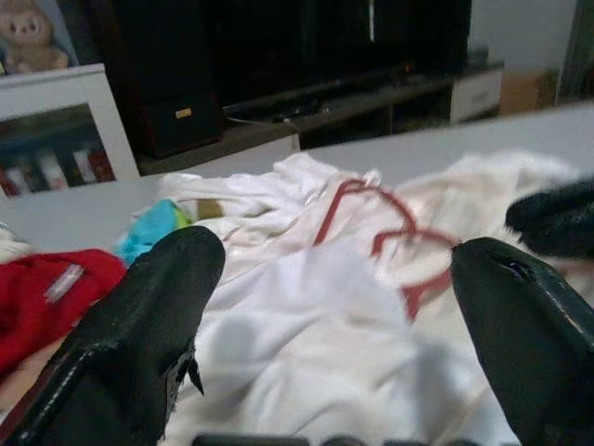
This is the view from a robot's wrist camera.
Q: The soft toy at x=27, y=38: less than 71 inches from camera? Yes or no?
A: yes
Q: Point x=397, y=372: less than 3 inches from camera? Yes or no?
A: no
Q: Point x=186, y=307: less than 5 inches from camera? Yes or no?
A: yes
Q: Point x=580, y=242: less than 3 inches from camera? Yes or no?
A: no
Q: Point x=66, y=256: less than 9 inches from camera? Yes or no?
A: no
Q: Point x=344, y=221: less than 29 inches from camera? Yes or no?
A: yes
